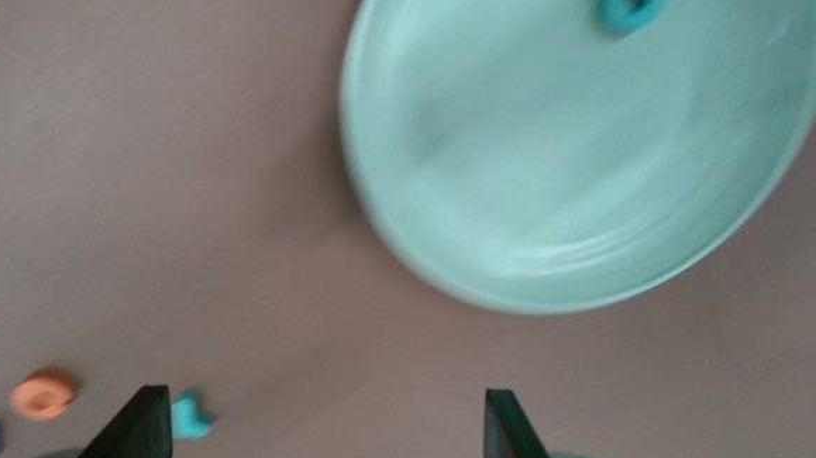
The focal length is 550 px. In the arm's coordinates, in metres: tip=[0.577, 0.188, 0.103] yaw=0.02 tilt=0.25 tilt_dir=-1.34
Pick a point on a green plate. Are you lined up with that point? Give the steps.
Green plate: at (478, 245)
Where the gripper would land: (331, 247)
Offset right in the image ≈ 0.071 m
Offset up in the image ≈ 0.002 m
Image right, in the arm's axes = (cos(yaw), sin(yaw)) = (cos(0.02), sin(0.02)) = (1.000, 0.020)
Image up, in the arm's axes = (-sin(yaw), cos(yaw)) = (-0.020, 1.000)
Move = offset right × image right + offset up × image up = 0.071 × (1.000, 0.020) + 0.002 × (-0.020, 1.000) = (0.071, 0.003) m
Goal = tip + move = (0.577, 0.188) + (0.071, 0.003) = (0.648, 0.191) m
Distance to move = √(0.071² + 0.003²) = 0.071 m
Lined up (within 0.02 m)? 0.071 ≥ 0.02, so no
